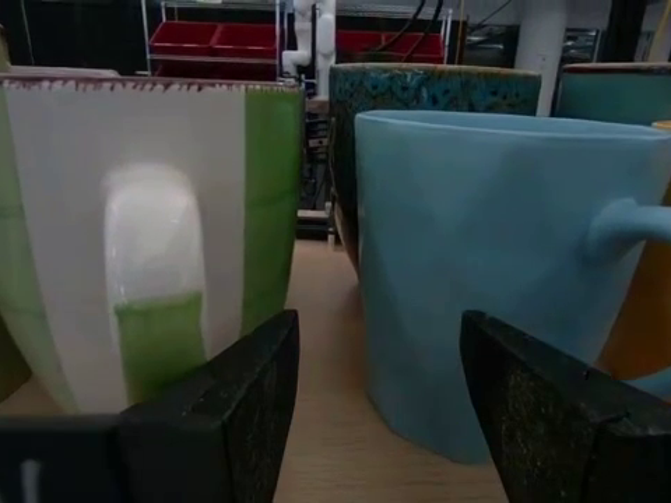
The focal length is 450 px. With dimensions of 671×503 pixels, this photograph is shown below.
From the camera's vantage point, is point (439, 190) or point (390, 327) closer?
point (439, 190)

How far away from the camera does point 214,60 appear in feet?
15.924

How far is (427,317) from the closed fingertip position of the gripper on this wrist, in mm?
17

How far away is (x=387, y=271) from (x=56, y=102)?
0.277 ft

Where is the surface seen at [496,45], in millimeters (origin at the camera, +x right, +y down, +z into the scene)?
(1781, -2272, 4937)

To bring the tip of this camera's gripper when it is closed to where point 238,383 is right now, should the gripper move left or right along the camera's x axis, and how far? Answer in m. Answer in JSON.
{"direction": "left", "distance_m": 0.028}

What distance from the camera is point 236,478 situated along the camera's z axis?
2.43 inches

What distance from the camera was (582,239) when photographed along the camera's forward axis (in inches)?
3.89

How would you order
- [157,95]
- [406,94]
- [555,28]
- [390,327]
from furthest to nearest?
[555,28], [406,94], [390,327], [157,95]

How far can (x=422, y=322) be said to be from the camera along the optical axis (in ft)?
0.401

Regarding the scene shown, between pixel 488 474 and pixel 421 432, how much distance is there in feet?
0.075

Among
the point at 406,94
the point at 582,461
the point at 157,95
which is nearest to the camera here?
the point at 582,461

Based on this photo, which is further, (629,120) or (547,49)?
(547,49)

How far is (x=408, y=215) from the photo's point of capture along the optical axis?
0.112 meters

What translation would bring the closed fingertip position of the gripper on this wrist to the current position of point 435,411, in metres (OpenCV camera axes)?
(0.016, 0.027, 0.023)

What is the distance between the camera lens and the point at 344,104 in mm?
196

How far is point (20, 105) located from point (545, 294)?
0.114m

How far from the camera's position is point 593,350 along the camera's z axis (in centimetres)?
12.0

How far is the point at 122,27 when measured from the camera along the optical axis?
447.5cm

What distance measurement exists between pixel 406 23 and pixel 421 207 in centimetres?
529.0

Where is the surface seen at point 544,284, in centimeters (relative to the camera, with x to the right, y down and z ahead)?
(4.9, 0.8, 10.5)

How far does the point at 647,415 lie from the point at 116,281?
7.9 cm

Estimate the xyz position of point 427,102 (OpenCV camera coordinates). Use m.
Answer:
(0.037, -0.060, 0.182)

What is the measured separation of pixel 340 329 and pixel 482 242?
0.113m

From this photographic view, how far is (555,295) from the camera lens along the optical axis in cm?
10.6

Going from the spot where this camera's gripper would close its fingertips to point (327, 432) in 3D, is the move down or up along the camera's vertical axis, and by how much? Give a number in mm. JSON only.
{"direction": "down", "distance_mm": 38}

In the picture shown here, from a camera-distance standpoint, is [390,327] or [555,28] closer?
[390,327]
